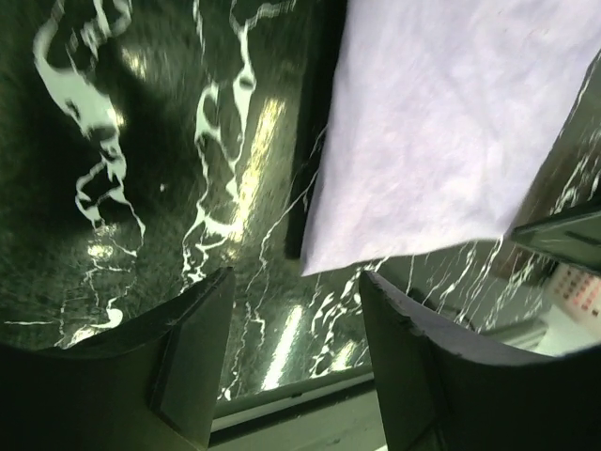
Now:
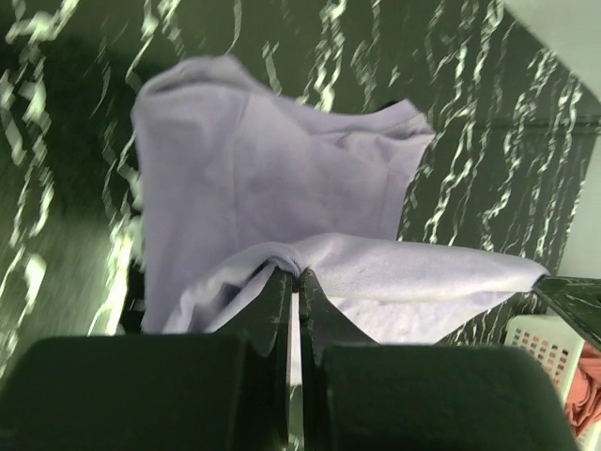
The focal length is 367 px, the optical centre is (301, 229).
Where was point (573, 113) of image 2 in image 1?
out of view
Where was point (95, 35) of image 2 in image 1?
out of view
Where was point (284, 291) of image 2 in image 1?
on the gripper
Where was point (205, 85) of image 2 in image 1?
out of view
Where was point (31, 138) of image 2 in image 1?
out of view
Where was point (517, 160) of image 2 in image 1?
out of view
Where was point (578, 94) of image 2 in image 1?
out of view
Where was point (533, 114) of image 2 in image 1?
out of view
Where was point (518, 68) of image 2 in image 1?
out of view
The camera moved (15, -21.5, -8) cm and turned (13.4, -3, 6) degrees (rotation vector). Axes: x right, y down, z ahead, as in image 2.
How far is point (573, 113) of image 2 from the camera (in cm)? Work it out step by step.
In image 1: out of view, so can't triangulate
Estimated depth ~ 55.6 cm
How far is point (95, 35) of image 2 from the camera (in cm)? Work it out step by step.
In image 1: out of view, so can't triangulate
Estimated depth ~ 20.7 cm
